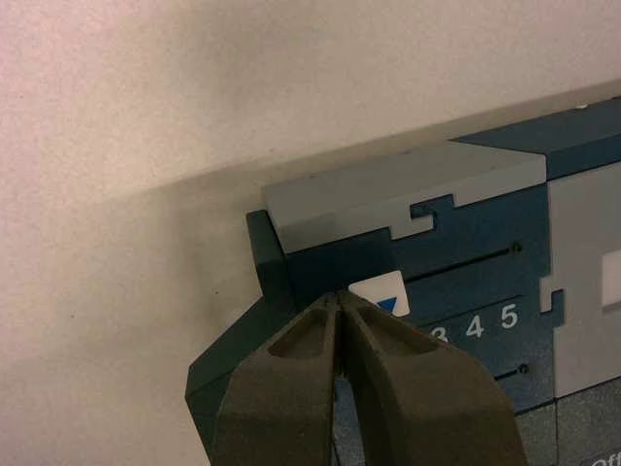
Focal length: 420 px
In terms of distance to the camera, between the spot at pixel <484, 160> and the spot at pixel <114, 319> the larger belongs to the spot at pixel <114, 319>.
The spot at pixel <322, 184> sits 18 cm from the camera.
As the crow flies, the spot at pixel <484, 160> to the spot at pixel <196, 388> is 14 cm.
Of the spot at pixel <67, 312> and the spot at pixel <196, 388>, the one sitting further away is the spot at pixel <67, 312>.
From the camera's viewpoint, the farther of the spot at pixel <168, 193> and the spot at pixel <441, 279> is the spot at pixel <168, 193>.
